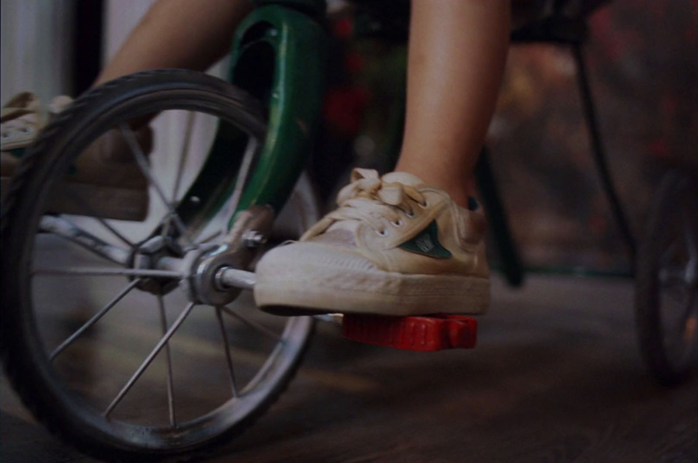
> distance camera the white sneaker seen at [382, 255]
Roughly is fine.
about 30 in
> how long the white rubber sole seen at [369, 291] is? Roughly is fine.
about 6 in
> Compare the white sneaker seen at [382, 255] with the red pedal seen at [412, 331] and say which is bigger.
the white sneaker
> Compute the norm of the vector from the red pedal seen at [412, 331] to the white sneaker seen at [382, 255]. Roughly is fine.
about 2 in
> At what distance from the camera does the white rubber sole seen at [369, 291] appear? Roughly is fine.
about 29 in
